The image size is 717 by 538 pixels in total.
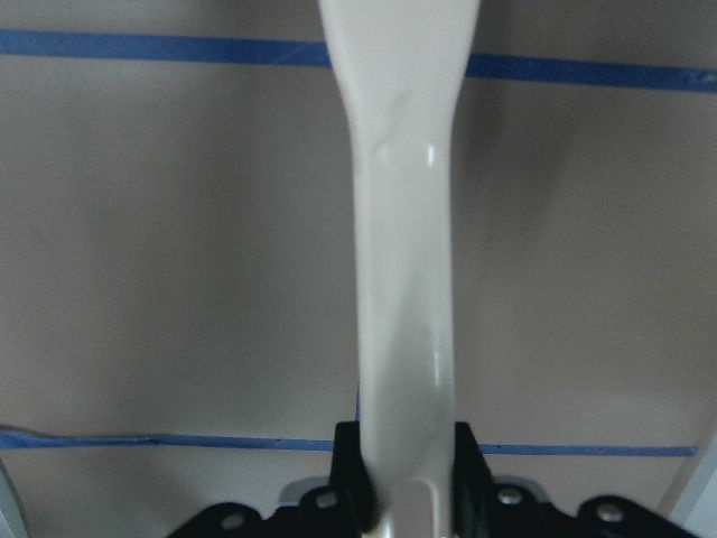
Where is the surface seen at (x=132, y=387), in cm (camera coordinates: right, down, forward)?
(-14.0, 7.1, 31.8)

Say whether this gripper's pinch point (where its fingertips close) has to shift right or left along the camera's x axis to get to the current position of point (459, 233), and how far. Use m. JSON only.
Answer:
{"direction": "right", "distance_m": 0.038}

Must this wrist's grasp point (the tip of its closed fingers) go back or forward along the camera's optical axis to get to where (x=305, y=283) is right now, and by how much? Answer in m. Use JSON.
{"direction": "forward", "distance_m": 0.122}

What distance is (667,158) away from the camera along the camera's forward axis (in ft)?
0.821

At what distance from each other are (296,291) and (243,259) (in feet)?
0.110

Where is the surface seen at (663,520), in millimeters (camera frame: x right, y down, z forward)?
(60, 49, 102)

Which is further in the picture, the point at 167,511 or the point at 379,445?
the point at 167,511

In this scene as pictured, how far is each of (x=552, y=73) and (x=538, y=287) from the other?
0.113m

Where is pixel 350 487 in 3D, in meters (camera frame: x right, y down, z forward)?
(-0.003, 0.052, 0.125)

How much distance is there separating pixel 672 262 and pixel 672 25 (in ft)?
0.402

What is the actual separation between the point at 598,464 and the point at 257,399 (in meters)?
0.242

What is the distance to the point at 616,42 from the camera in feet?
0.732

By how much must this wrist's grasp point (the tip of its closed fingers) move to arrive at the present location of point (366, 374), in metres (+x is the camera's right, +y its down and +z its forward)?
(-0.011, -0.031, -0.026)

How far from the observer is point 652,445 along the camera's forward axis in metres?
0.357

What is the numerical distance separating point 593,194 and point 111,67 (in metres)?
0.232

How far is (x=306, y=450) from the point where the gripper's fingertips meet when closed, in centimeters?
20.7

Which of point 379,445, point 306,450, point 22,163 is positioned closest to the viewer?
point 379,445

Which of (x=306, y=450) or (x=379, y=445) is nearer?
(x=379, y=445)

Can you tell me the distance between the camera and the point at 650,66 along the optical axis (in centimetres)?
22.9

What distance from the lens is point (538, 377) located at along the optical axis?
321 millimetres

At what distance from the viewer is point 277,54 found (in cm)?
22.3

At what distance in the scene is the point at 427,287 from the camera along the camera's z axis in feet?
0.419

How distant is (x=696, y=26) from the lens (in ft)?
0.723

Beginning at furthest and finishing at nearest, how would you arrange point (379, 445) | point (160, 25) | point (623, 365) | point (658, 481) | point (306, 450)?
point (658, 481)
point (306, 450)
point (623, 365)
point (160, 25)
point (379, 445)

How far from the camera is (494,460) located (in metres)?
0.360

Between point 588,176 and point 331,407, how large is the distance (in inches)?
7.93

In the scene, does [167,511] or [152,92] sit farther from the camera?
[167,511]
